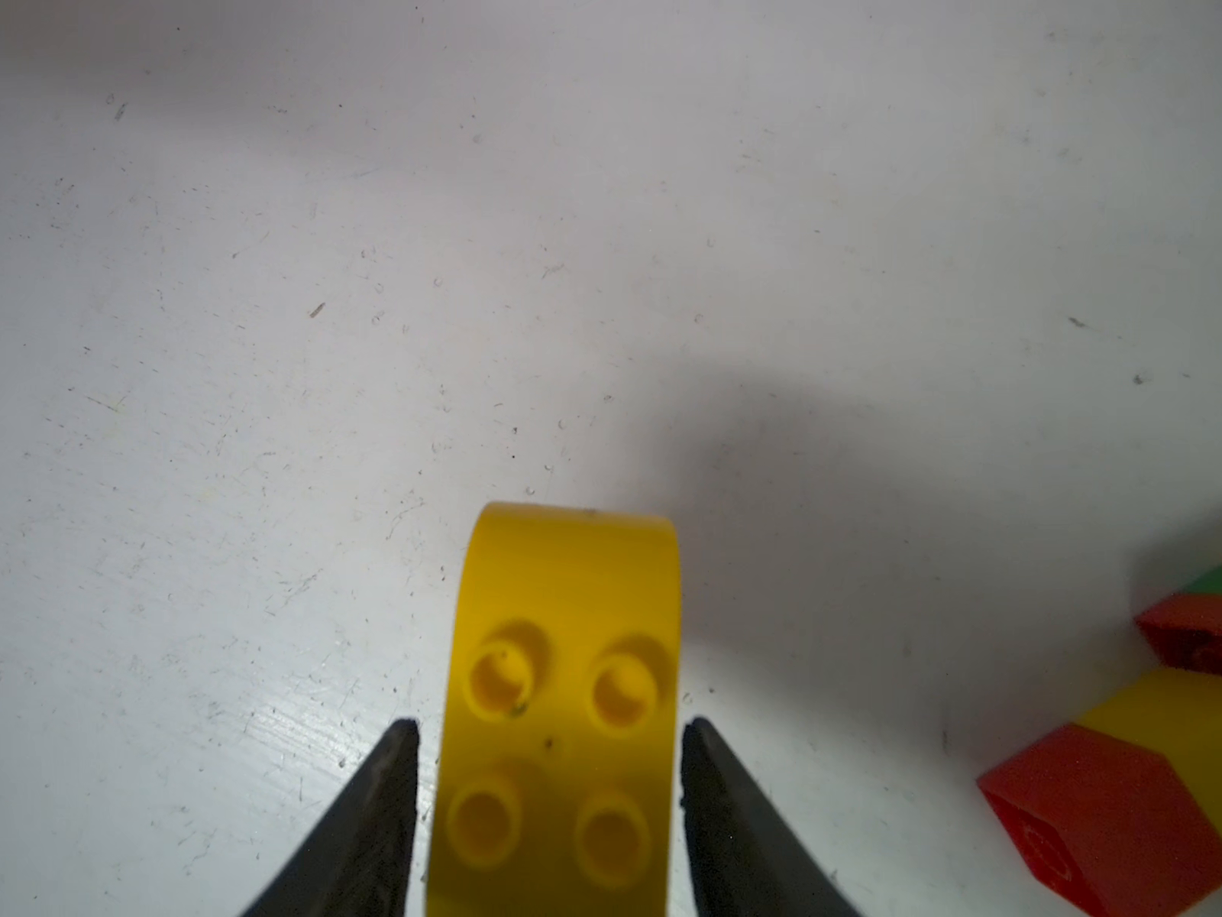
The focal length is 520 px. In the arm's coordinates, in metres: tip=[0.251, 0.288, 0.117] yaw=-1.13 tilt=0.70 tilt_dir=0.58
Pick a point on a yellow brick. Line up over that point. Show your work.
Yellow brick: at (560, 636)
Going straight down, the gripper lands at: (553, 746)
Error right in the image ≈ 0.004 m
Error up in the image ≈ 0.021 m
Image right, in the arm's axes = (cos(yaw), sin(yaw)) = (cos(-1.13), sin(-1.13)) = (0.427, -0.904)
Image up, in the arm's axes = (-sin(yaw), cos(yaw)) = (0.904, 0.427)
Move = error right × image right + error up × image up = 0.004 × (0.427, -0.904) + 0.021 × (0.904, 0.427) = (0.021, 0.005) m
Target = tip + move = (0.251, 0.288) + (0.021, 0.005) = (0.272, 0.293) m
Length of the move = √(0.021² + 0.005²) = 0.022 m
Lined up before the move (within 0.02 m)? 0.022 ≥ 0.02, so no
